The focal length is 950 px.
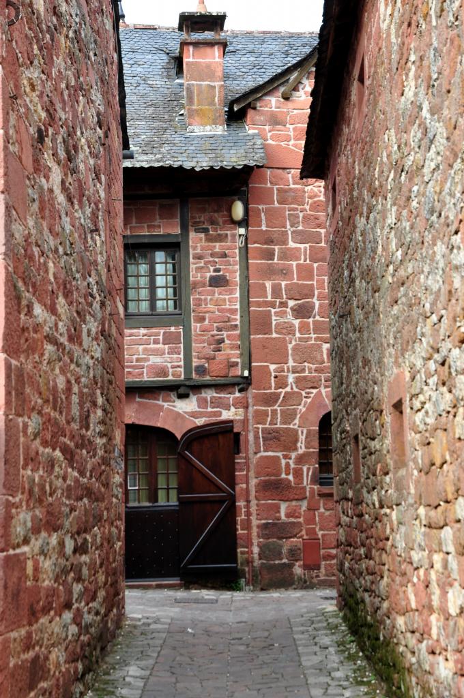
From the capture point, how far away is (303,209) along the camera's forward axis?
512 inches

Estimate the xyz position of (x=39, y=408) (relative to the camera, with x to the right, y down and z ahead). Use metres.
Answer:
(-0.98, 0.30, 4.84)

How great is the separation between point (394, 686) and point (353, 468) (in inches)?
104

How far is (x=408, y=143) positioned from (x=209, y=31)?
967 cm

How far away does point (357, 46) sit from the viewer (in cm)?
716

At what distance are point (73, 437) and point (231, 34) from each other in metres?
12.3

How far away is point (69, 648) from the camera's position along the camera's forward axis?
18.4ft

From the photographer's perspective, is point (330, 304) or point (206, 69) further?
point (206, 69)

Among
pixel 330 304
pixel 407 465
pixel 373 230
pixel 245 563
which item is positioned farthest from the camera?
pixel 245 563

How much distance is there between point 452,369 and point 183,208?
9.07 m

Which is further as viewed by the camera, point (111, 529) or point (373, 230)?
point (111, 529)

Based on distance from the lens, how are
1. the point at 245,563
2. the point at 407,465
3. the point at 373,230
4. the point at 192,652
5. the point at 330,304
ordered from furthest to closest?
the point at 245,563 > the point at 330,304 > the point at 192,652 > the point at 373,230 > the point at 407,465

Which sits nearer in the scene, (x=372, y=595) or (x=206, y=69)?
(x=372, y=595)

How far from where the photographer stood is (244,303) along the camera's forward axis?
12.7 metres

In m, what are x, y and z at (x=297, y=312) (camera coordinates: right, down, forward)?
(0.88, -0.49, 12.76)

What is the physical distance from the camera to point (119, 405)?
8727 millimetres

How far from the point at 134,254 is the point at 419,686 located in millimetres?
8806

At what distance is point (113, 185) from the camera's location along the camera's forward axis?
882 centimetres

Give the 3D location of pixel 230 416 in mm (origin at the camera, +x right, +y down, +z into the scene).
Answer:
(-14, 900, 12594)

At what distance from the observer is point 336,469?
31.0 feet

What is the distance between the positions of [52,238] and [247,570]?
7970 millimetres

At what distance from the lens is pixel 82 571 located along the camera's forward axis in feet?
20.7

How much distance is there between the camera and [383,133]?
232 inches
